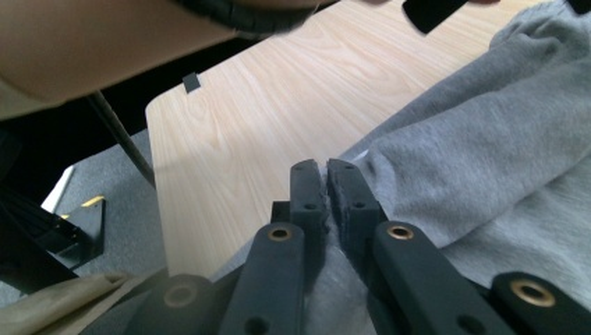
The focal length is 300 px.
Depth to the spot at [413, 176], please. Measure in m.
0.169 m
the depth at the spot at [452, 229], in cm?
15.3 cm
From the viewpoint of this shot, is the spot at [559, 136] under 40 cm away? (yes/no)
yes
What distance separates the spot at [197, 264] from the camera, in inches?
9.0 in
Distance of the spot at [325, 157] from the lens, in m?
0.259 m
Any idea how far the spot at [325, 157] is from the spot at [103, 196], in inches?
57.9 in
